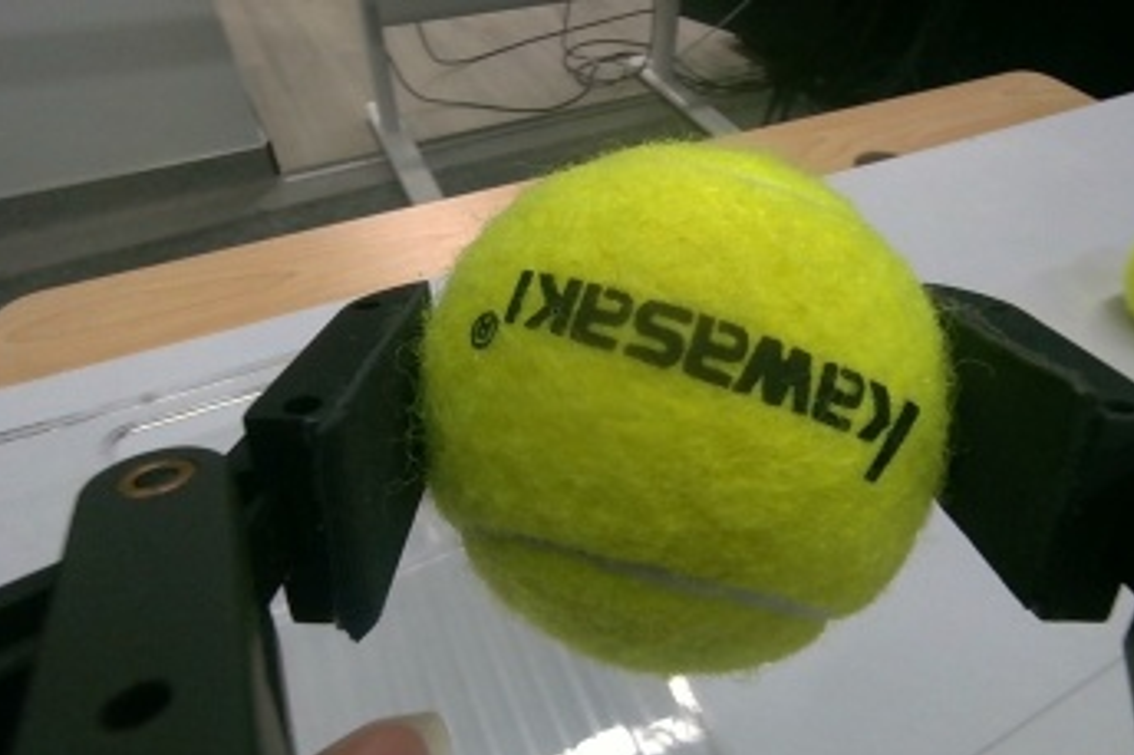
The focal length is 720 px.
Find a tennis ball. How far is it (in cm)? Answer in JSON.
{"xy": [680, 407], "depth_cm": 7.7}
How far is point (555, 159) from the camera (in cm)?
175.7
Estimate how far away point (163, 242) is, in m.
1.45
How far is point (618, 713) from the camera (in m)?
0.22
